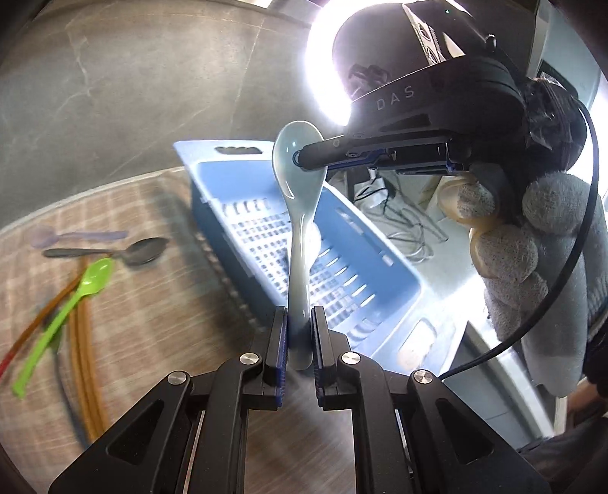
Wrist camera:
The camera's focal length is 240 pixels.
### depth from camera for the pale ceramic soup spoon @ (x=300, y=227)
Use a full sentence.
From where the picture was taken, the pale ceramic soup spoon @ (x=300, y=227) is about 143 millimeters away.

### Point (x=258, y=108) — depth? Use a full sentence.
Point (x=258, y=108) has a depth from the camera of 383 millimeters.

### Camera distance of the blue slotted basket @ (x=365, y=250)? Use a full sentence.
The estimated depth of the blue slotted basket @ (x=365, y=250) from the camera is 285 millimeters.

